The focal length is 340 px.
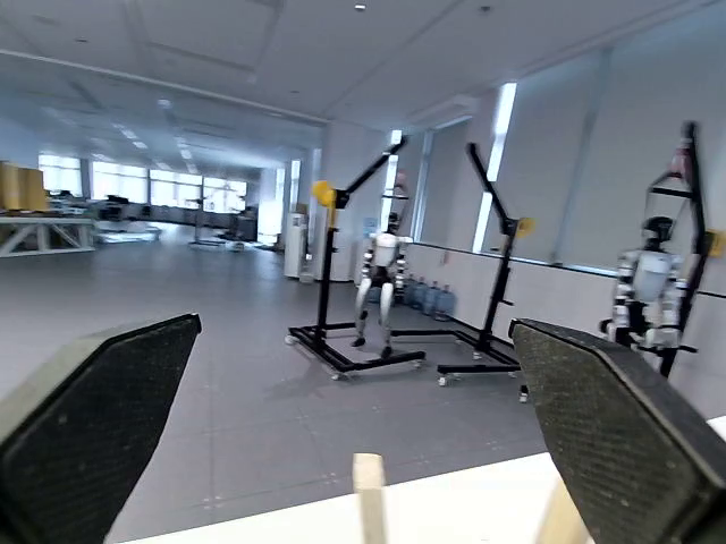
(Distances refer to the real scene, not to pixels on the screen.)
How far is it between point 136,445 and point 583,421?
0.09 metres

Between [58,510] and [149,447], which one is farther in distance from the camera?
[149,447]

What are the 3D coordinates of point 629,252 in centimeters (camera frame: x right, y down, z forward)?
(132.6, -22.3, 172.0)

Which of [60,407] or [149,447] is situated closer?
[60,407]

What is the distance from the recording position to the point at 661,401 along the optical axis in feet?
0.18

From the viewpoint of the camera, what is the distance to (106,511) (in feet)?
0.20

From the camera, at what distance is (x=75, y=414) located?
55 millimetres

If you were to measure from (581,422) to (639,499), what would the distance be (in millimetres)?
16

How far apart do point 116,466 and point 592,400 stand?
9.0cm

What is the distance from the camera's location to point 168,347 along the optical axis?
0.08 metres

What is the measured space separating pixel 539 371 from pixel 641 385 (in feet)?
0.09

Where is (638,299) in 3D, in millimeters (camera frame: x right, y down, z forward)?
(1374, 14, 1724)

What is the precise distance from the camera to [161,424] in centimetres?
8.2

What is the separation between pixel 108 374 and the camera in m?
0.06

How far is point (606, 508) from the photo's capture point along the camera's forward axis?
0.195 feet

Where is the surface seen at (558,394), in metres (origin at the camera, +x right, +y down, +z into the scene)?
(0.042, 0.021, 0.074)

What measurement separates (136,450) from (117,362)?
0.02 metres

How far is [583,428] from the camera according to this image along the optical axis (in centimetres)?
6.6

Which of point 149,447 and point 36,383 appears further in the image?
point 149,447

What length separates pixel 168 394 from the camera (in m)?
0.09

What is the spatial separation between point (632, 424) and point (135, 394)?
0.09m
